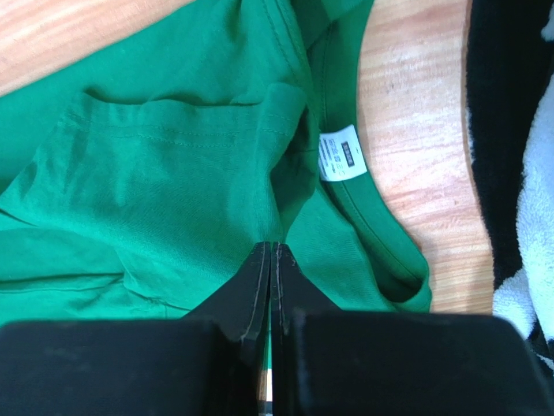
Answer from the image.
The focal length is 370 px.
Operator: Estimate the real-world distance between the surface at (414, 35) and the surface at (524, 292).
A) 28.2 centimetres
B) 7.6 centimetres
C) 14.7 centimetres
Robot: C
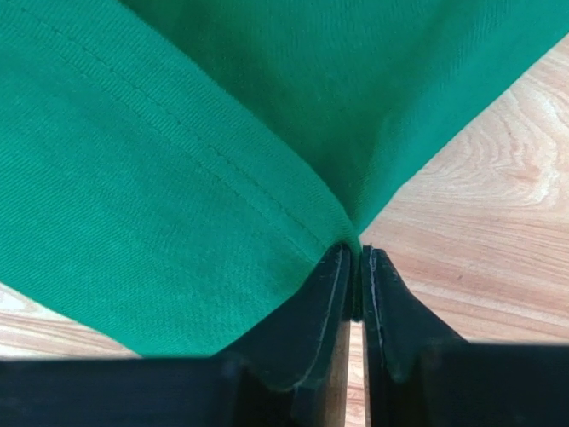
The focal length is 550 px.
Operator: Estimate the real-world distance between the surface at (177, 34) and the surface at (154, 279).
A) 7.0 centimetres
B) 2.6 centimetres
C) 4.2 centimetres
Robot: A
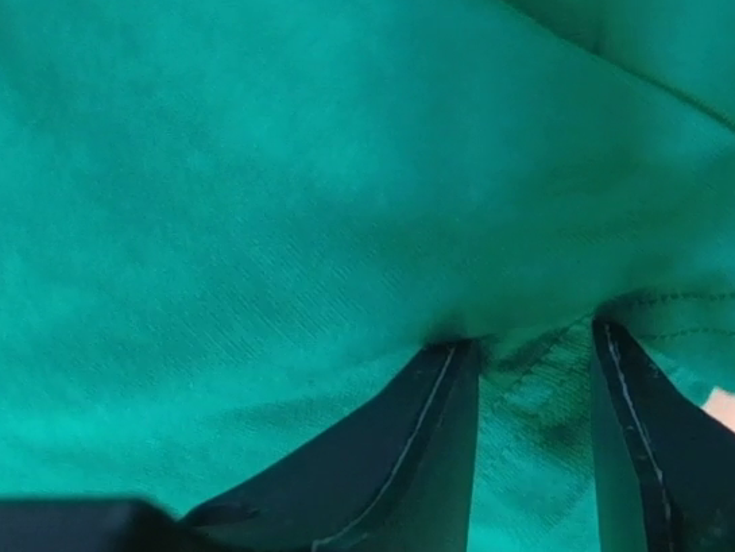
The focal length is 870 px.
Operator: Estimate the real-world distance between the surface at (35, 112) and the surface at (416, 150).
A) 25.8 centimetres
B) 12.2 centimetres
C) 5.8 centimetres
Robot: C
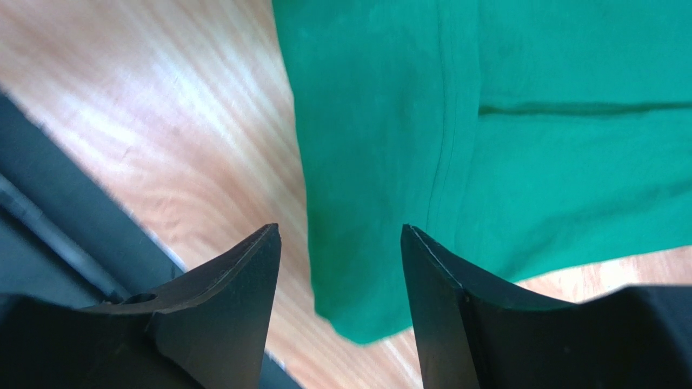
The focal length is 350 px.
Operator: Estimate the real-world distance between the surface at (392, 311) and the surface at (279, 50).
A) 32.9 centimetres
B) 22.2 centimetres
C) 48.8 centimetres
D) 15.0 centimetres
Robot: D
